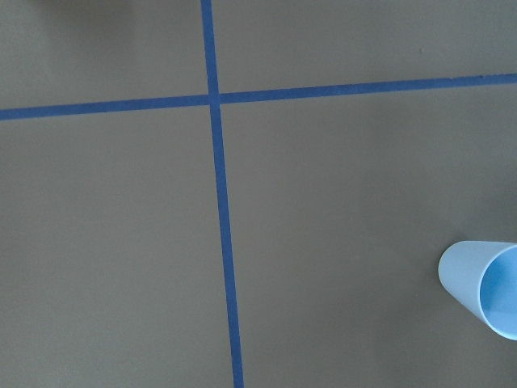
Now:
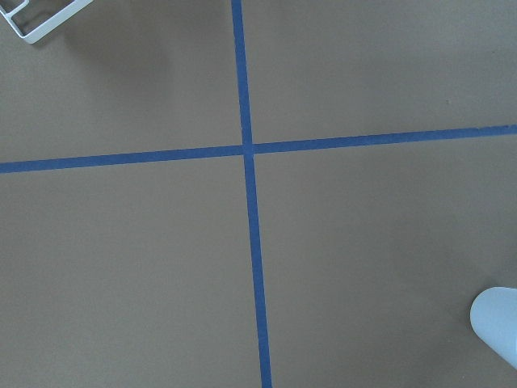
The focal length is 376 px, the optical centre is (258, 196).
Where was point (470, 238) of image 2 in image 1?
[440, 192]
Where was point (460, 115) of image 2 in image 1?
[433, 64]
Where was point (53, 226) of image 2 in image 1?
[15, 178]
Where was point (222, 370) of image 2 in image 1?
[189, 322]
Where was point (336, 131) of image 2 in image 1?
[305, 80]
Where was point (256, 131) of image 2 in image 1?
[222, 80]
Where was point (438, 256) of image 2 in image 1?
[407, 210]
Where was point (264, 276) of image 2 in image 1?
[231, 229]
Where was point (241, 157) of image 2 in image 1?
[207, 107]
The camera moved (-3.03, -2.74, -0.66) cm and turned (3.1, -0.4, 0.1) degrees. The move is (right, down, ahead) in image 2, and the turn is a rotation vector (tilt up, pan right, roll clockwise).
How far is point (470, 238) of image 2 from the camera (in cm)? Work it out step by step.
Same point in image 1: (440, 192)
Lens distortion: small
With the camera's turn undone = (440, 192) rotated by (-3.1, 0.4, -0.1) degrees = (443, 212)
Parallax in x = 443 − 470 = -27 px
Pixels from centre = 443 − 258 = 185 px
Depth = (focal length × move right − pixels from centre × move ahead) / parallax = (376 × (-3.03) − 185 × (-0.66)) / (-27) = (-1139.28 − (-122.1)) / (-27) = -1017.18 / (-27) = 37.7 cm
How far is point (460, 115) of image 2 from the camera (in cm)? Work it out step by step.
Same point in image 1: (433, 64)
Lens distortion: small
With the camera's turn undone = (433, 64) rotated by (-3.1, 0.4, -0.1) degrees = (433, 86)
Parallax in y = 86 − 115 = -29 px
Pixels from centre = 86 − 196 = -110 px
Depth = (focal length × move down − pixels from centre × move ahead) / parallax = (376 × (-2.74) − (-110) × (-0.66)) / (-29) = (-1030.24 − 72.6) / (-29) = -1102.84 / (-29) = 38.0 cm
